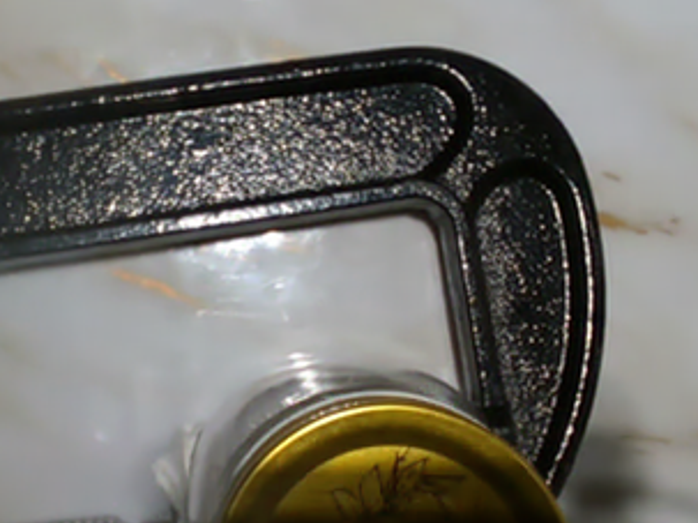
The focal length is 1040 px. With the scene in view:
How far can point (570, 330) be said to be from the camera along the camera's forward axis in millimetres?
302

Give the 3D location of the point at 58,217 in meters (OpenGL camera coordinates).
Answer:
(-0.082, 0.013, -0.287)

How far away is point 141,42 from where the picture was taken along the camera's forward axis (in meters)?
0.31

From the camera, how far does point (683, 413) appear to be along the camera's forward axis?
0.32m

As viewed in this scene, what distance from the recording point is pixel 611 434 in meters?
0.32

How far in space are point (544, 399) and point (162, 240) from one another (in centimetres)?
11.6

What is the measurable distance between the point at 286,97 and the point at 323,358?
0.08m

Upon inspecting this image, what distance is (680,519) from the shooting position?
0.32 meters

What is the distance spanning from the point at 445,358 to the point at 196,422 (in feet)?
0.25

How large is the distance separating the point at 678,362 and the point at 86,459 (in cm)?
17.6

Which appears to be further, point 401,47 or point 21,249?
point 401,47

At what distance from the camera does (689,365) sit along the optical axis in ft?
1.05

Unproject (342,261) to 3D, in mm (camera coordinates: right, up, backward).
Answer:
(-2, 0, -309)

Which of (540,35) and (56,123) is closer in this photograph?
(56,123)

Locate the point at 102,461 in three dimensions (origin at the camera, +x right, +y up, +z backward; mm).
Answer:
(-71, -58, -295)

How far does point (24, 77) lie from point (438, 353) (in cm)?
14.7

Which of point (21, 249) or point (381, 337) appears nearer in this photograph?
point (21, 249)

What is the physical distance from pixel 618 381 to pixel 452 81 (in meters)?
0.10

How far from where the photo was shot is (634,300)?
32.0 cm

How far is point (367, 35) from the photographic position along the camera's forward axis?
31.5 centimetres

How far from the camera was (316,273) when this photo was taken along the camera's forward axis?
30.8cm
